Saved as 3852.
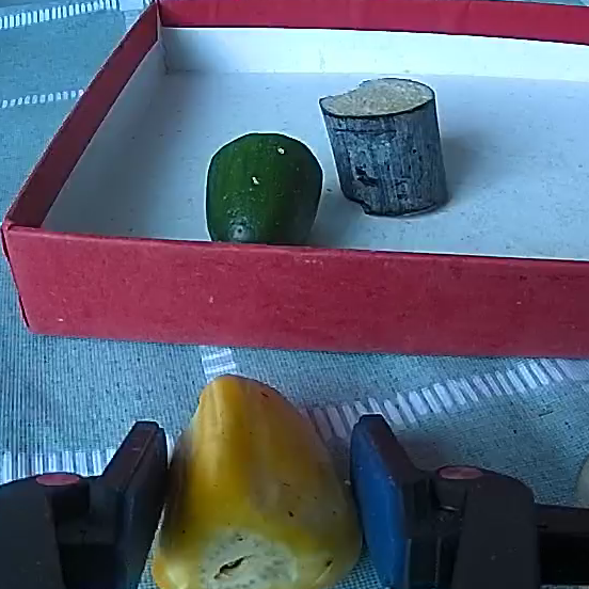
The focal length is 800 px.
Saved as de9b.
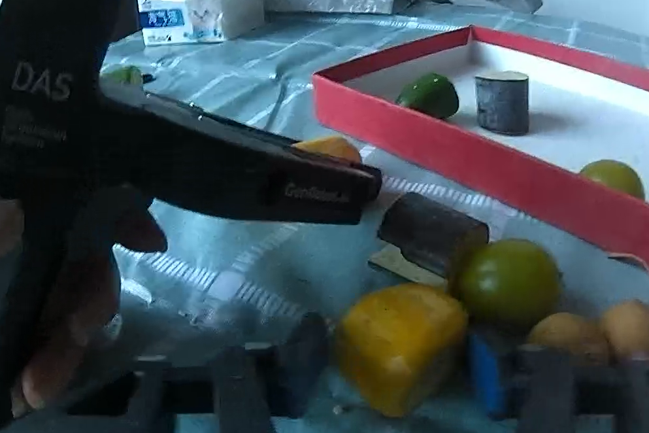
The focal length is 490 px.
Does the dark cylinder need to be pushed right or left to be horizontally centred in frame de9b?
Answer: left
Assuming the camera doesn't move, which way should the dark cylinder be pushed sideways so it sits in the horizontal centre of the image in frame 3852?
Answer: left
